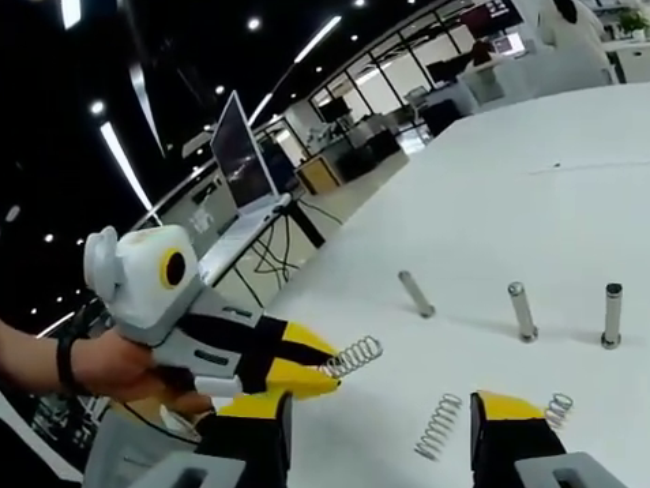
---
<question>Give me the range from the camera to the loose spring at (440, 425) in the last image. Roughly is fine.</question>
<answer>0.17 m</answer>
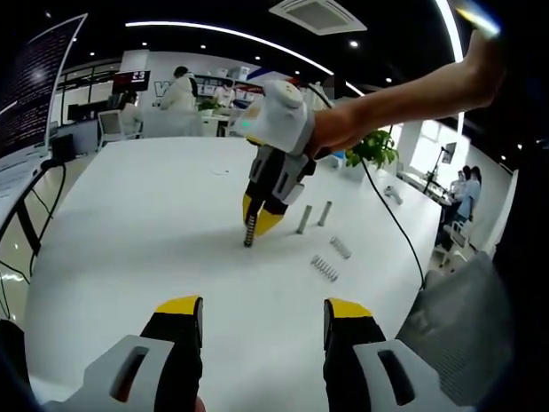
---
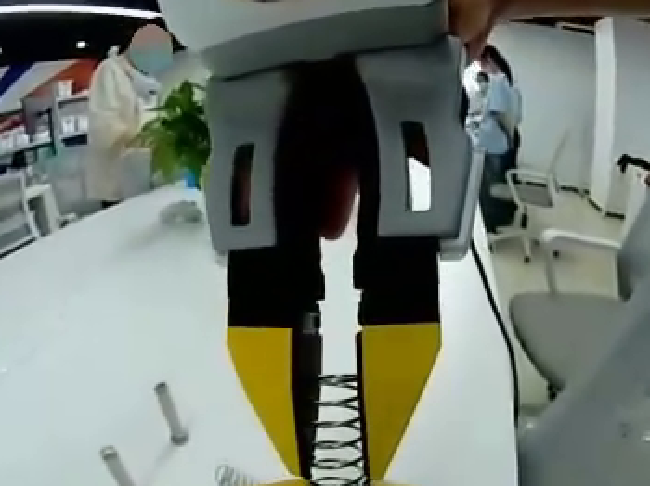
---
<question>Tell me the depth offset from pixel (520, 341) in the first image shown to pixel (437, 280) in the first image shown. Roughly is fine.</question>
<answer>0.14 m</answer>
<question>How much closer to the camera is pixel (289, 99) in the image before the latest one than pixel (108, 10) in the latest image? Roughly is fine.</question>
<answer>3.52 m</answer>
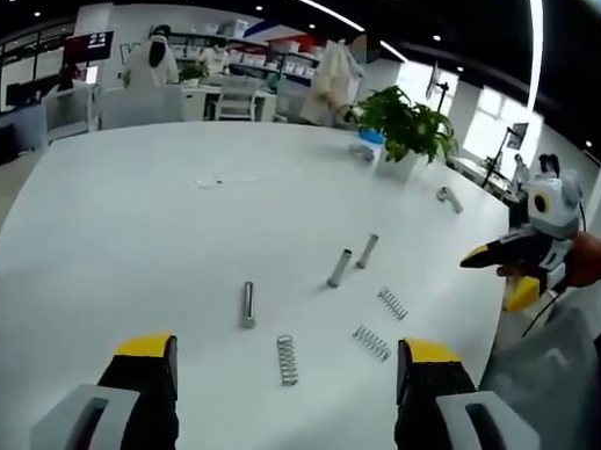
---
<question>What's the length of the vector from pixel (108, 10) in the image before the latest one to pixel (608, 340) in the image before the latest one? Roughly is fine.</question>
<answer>5.41 m</answer>
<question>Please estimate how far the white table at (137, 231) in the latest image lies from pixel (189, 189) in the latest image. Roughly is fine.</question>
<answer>0.16 m</answer>
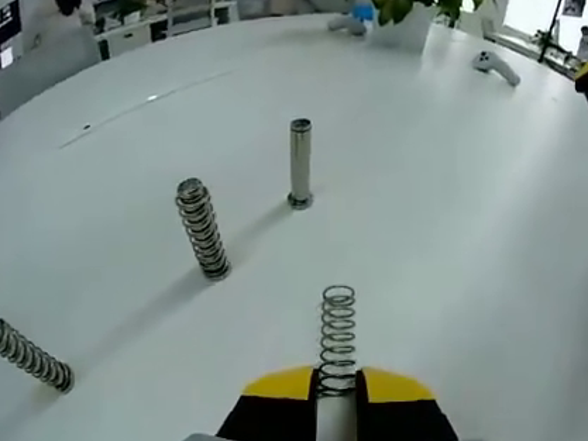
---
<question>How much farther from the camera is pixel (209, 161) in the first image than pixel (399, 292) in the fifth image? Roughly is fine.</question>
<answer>5.68 m</answer>
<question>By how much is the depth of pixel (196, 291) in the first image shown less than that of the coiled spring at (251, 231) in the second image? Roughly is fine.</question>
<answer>0.06 m</answer>
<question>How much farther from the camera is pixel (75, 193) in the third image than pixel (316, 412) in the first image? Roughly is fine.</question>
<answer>1.66 m</answer>
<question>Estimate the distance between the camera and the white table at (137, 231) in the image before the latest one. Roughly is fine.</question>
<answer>0.31 m</answer>
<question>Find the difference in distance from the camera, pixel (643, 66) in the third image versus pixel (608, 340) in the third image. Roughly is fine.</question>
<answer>2.83 m</answer>
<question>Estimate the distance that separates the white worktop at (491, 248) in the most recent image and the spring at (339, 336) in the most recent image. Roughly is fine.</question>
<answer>0.12 m</answer>
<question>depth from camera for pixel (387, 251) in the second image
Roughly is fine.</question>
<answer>0.38 m</answer>
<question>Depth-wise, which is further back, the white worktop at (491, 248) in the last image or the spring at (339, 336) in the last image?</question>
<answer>The white worktop</answer>
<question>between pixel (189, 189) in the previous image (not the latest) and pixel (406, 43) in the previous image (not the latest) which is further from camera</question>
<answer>Pixel (406, 43) in the previous image (not the latest)</answer>
